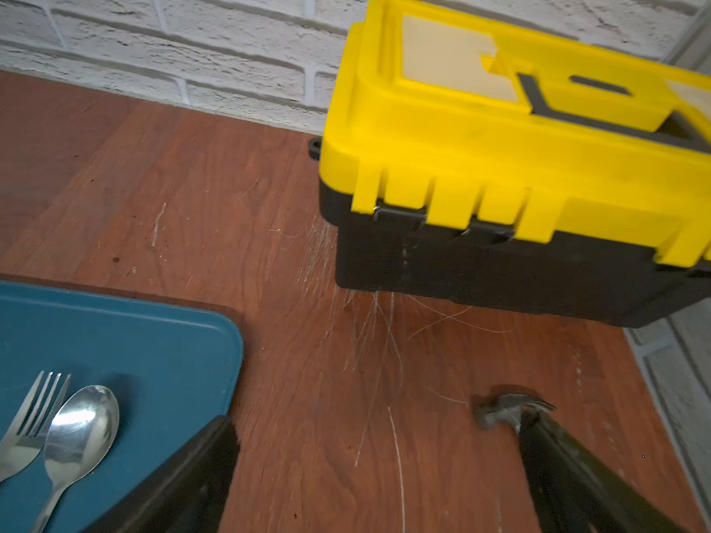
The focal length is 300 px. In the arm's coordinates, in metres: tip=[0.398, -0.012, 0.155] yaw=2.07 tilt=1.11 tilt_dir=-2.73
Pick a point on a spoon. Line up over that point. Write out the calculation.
Spoon: pixel (83, 430)
Spot straight below the gripper: (347, 469)
Gap right in the image ≈ -0.162 m
Gap up in the image ≈ 0.013 m
Image right, in the arm's axes = (cos(yaw), sin(yaw)) = (cos(2.07), sin(2.07)) = (-0.479, 0.878)
Image up, in the arm's axes = (-sin(yaw), cos(yaw)) = (-0.878, -0.479)
Move = gap right × image right + gap up × image up = -0.162 × (-0.479, 0.878) + 0.013 × (-0.878, -0.479) = (0.066, -0.148) m
Target = tip + move = (0.398, -0.012) + (0.066, -0.148) = (0.464, -0.160) m
Length of the move = √(0.066² + (-0.148)²) = 0.162 m
Already lined up (within 0.02 m)? 0.162 ≥ 0.02, so no
